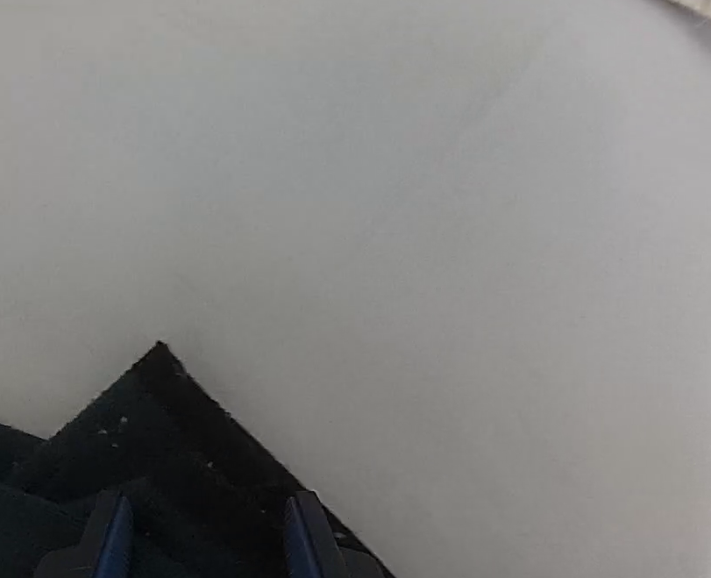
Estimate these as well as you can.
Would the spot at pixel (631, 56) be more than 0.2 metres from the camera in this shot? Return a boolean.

True

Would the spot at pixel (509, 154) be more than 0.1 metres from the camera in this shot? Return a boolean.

True

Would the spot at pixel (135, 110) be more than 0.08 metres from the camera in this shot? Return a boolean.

True

